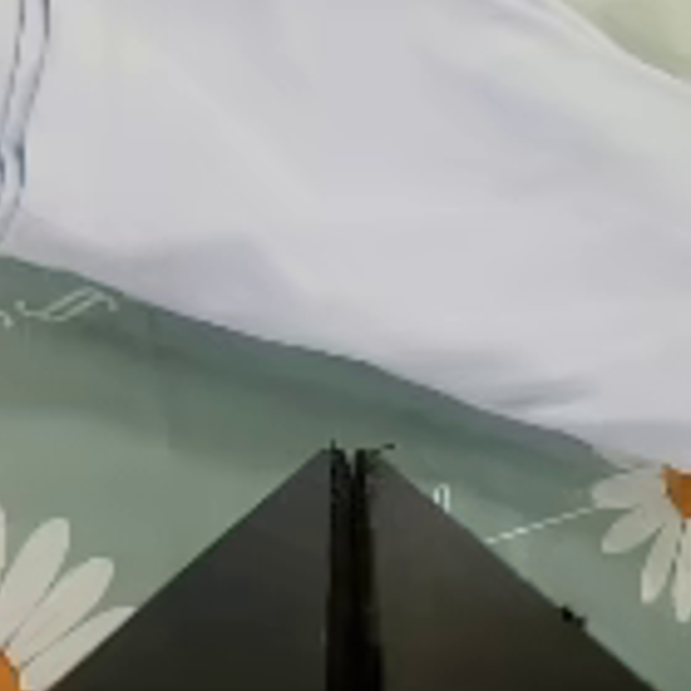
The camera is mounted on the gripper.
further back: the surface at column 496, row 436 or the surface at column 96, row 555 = the surface at column 496, row 436
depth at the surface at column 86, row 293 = 0.387 m
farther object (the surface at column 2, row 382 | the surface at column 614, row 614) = the surface at column 614, row 614
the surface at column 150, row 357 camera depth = 0.396 m
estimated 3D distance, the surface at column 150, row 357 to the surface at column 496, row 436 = 0.143 m
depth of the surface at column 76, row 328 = 0.384 m
